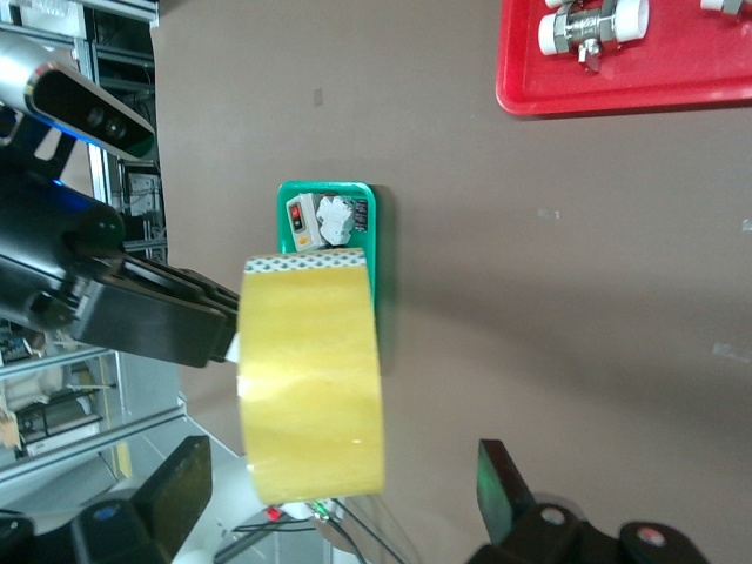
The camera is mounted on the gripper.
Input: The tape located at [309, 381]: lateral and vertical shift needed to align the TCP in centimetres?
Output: 1.6 cm left and 2.0 cm up
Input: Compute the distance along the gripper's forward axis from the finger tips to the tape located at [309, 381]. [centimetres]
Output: about 1.6 cm
